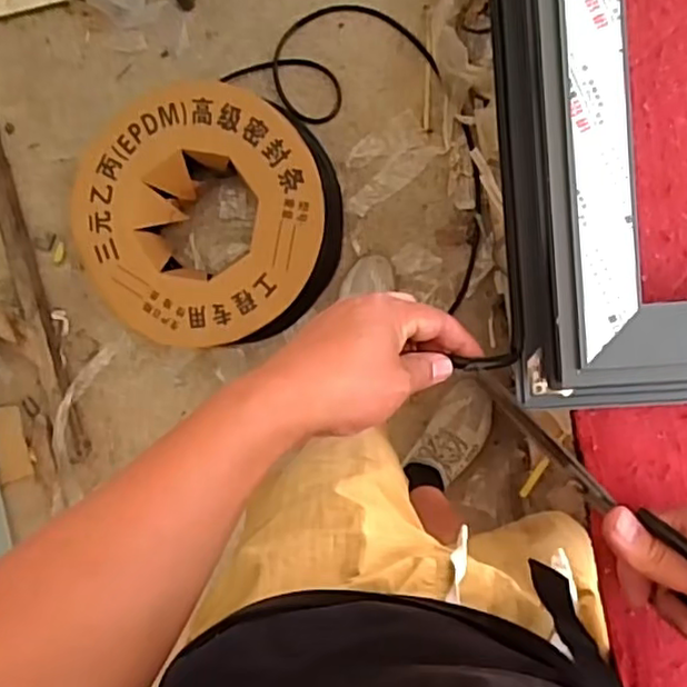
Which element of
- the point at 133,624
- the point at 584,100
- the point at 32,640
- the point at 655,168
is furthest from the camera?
the point at 655,168

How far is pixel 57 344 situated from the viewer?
1.414 m

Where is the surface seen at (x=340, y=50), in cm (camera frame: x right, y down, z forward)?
(-0.5, -55.6, 133.1)

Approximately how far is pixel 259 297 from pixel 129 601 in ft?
3.102

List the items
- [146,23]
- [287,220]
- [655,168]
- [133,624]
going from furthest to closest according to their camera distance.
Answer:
[146,23] > [287,220] > [655,168] > [133,624]

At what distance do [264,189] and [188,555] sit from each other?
3.160 feet

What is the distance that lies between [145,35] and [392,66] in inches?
19.76

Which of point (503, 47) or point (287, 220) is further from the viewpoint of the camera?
point (287, 220)

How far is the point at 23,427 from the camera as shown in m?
1.430

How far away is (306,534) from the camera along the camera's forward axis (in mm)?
588

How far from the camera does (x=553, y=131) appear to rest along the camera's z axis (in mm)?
427

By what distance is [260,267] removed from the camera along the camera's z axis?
123.7 centimetres

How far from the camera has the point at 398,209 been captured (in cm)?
132.8

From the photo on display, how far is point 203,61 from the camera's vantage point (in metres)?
1.372

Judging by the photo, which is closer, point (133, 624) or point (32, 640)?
point (32, 640)

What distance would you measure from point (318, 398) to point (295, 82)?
1.084m

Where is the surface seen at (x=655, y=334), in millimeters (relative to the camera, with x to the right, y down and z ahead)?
(187, -6, 420)

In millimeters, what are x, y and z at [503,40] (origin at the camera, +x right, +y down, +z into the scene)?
(108, -204, 473)

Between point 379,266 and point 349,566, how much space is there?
0.818 m

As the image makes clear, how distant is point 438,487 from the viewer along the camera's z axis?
47.68 inches

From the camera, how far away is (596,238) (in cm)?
42.2

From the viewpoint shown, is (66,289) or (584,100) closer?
(584,100)

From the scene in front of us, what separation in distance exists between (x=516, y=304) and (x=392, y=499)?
286 millimetres
